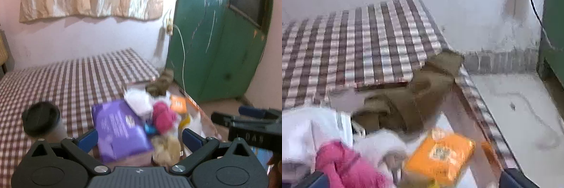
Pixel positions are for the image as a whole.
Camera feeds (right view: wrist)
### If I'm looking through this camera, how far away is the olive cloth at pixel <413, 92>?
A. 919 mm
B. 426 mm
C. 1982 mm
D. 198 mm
B

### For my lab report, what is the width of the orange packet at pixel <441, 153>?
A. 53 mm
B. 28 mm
A

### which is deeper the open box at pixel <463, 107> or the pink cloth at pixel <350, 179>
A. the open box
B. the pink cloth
A

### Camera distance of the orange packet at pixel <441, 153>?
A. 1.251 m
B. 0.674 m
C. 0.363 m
C

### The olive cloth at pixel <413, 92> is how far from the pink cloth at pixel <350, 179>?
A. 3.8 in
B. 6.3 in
B

